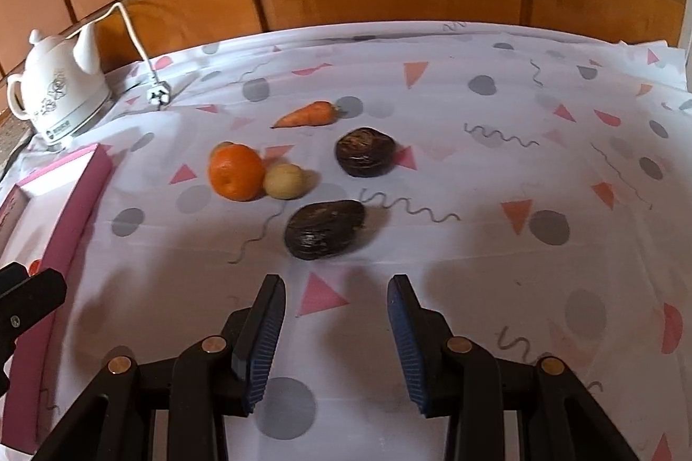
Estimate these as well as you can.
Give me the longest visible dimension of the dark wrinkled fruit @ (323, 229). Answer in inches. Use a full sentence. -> The length of the dark wrinkled fruit @ (323, 229) is about 1.7 in.
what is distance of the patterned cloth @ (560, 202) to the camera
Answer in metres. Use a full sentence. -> The patterned cloth @ (560, 202) sits 0.187 m from the camera.
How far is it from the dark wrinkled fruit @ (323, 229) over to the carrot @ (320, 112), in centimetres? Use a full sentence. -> The dark wrinkled fruit @ (323, 229) and the carrot @ (320, 112) are 14.1 cm apart.
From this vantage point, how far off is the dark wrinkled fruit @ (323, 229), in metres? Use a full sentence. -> Seen from the camera, the dark wrinkled fruit @ (323, 229) lies at a depth of 0.165 m.
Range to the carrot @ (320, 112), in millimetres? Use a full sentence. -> The estimated depth of the carrot @ (320, 112) from the camera is 274 mm.
